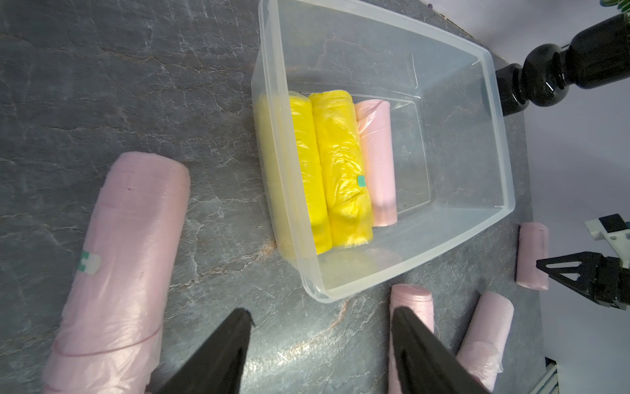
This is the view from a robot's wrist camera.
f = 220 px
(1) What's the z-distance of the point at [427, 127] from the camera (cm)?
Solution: 35.3 cm
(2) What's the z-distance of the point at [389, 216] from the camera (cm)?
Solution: 23.6 cm
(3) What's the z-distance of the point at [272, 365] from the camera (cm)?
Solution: 20.9 cm
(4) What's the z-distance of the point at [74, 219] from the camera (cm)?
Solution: 15.0 cm
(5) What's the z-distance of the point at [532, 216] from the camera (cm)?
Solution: 55.3 cm
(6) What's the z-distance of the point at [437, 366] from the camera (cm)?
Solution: 6.3 cm
